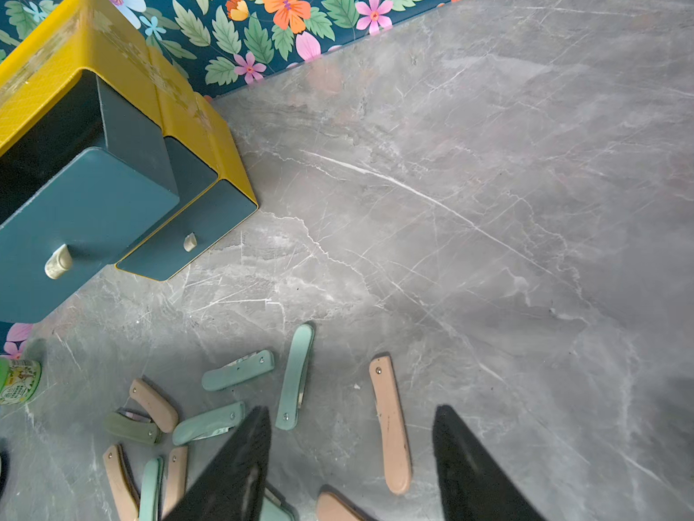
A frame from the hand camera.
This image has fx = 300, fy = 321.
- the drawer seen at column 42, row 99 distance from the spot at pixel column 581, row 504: 19 inches
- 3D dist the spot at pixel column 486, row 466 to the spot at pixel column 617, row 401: 9 inches
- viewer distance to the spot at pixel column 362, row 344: 12 inches
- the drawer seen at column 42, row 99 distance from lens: 9 inches
